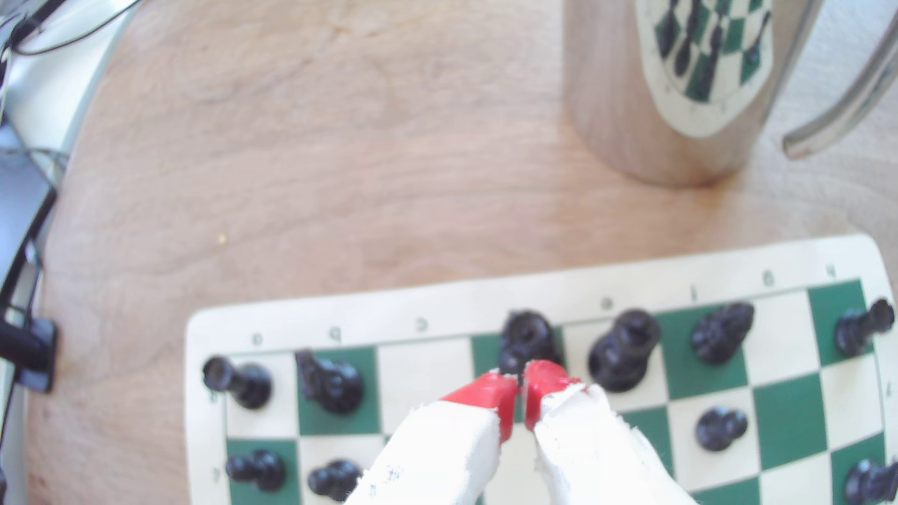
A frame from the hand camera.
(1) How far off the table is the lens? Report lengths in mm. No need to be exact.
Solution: 226
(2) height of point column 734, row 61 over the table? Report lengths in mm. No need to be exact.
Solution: 88
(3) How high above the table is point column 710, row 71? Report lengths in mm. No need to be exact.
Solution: 81
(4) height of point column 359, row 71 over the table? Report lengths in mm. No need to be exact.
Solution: 0
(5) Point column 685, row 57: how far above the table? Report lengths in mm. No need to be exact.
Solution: 85
